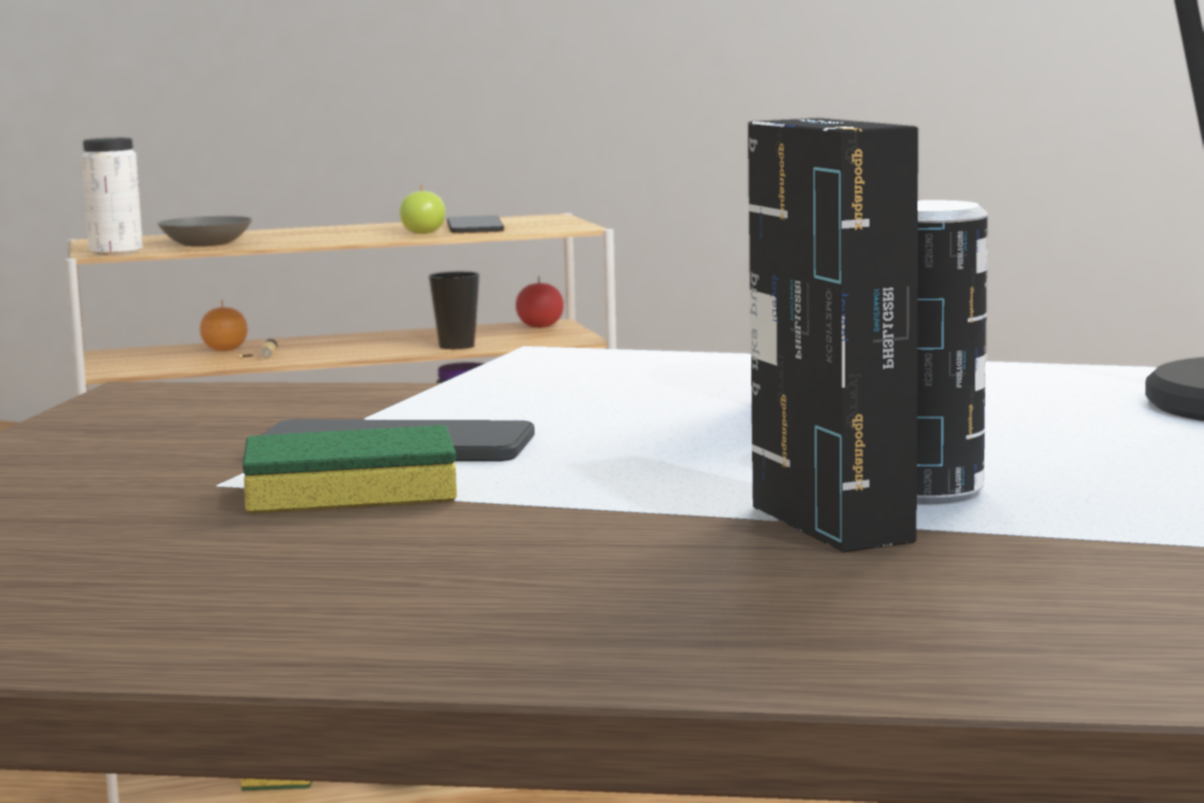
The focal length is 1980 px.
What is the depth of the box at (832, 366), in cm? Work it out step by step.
Actual size ≈ 17.8 cm
Endpoints: (832, 119), (832, 546)
Size in the image = 546 - 119 = 427 px
Distance from the camera = focal length · actual size / size in the image = 1980 · 17.8 / 427 = 82.5 cm
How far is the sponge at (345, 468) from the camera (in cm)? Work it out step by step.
Actual size ≈ 9.6 cm
Endpoints: (245, 475), (453, 462)
Size in the image = √((453 - 245)² + (475 - 462)²) = 208 px
Distance from the camera = focal length · actual size / size in the image = 1980 · 9.6 / 208 = 91.4 cm
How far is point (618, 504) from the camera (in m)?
0.919
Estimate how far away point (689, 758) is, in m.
0.650
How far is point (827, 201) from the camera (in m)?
0.810
